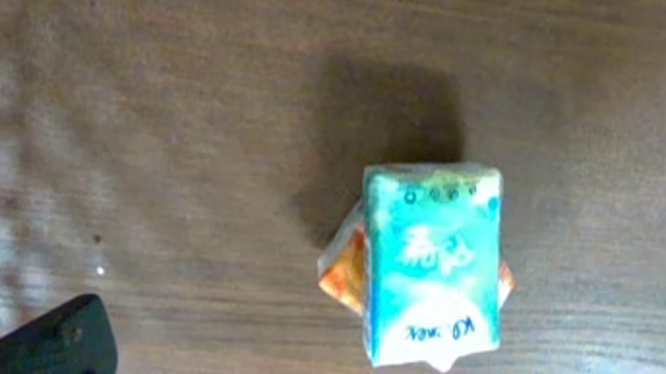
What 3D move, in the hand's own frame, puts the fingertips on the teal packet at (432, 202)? Right: 0.3 cm, down: 6.6 cm, forward: 12.6 cm
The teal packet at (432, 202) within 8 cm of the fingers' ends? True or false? False
